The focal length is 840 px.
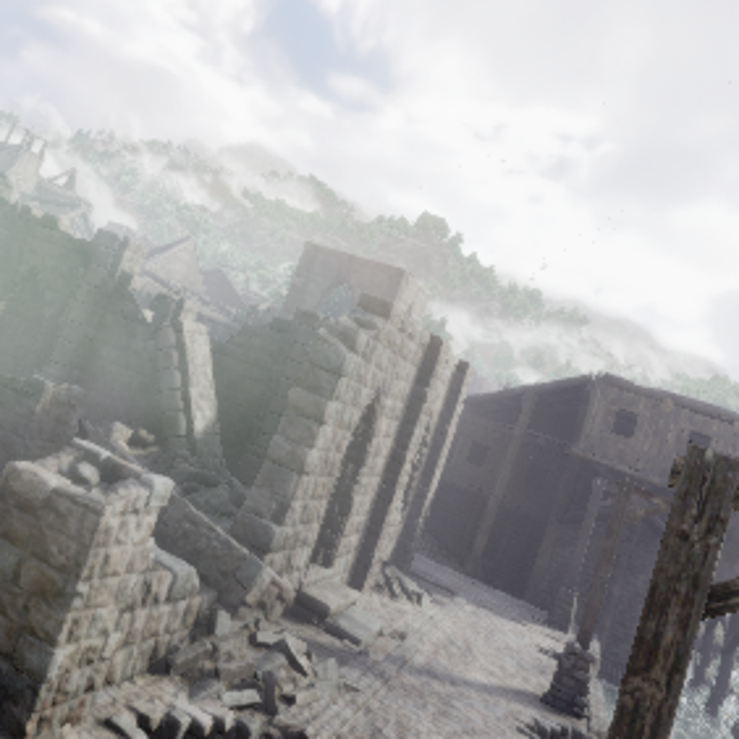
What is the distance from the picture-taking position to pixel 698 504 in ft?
18.1

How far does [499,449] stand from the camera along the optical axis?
38.7 meters

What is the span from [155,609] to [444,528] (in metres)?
30.1

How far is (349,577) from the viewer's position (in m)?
22.3

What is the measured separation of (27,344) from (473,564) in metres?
19.4

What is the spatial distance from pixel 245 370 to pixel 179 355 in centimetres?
523

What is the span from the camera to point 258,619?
45.6ft

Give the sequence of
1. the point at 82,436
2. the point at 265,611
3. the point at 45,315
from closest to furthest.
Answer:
the point at 265,611, the point at 82,436, the point at 45,315

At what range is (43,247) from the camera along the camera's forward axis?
26001mm

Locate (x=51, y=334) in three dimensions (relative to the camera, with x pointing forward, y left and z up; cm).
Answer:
(2553, 1012, 110)

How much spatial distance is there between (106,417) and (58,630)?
16.1m

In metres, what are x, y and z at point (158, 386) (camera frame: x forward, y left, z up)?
(24.16, 6.20, -0.44)

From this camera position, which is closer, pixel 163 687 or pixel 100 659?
pixel 100 659

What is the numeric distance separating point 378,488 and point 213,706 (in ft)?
36.3

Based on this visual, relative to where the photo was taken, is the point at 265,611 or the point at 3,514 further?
the point at 265,611

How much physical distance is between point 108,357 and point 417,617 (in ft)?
36.7

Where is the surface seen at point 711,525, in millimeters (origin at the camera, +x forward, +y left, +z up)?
(5487, -1877, -814)

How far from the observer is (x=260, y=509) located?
15441 millimetres

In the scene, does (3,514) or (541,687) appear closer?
(3,514)

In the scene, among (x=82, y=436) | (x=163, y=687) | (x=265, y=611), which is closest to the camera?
(x=163, y=687)

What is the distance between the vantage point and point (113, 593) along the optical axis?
31.1 ft

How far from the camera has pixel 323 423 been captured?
1590 centimetres

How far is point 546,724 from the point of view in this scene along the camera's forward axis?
58.7ft
